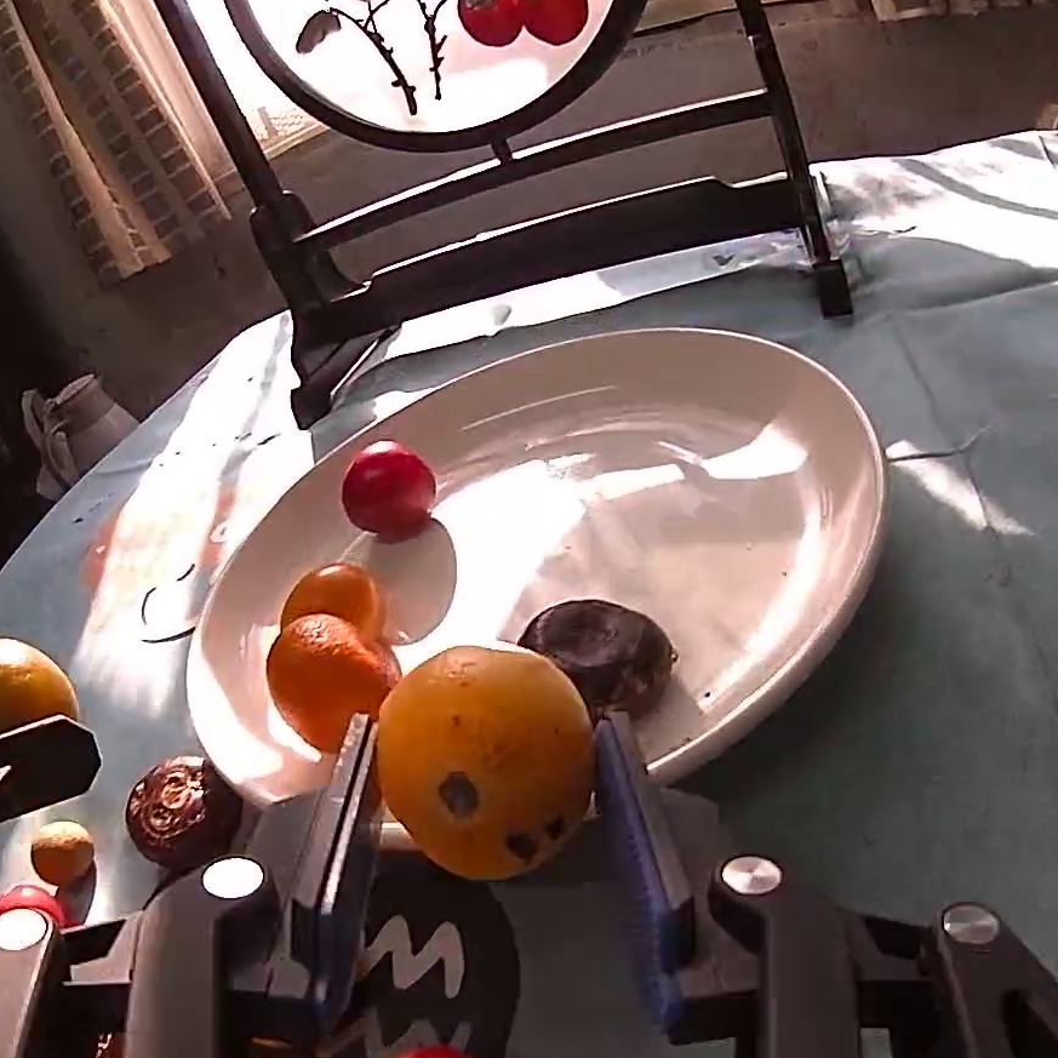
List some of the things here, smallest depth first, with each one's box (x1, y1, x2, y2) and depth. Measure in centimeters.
dark brown mushroom: [519, 599, 677, 719], 19.5 cm
dark brown mushroom: [125, 755, 242, 874], 22.3 cm
small yellow fruit: [30, 820, 96, 887], 23.5 cm
white oval plate: [187, 330, 886, 803], 26.4 cm
red cherry tomato: [342, 441, 436, 539], 31.1 cm
white pitcher: [22, 374, 138, 499], 99.1 cm

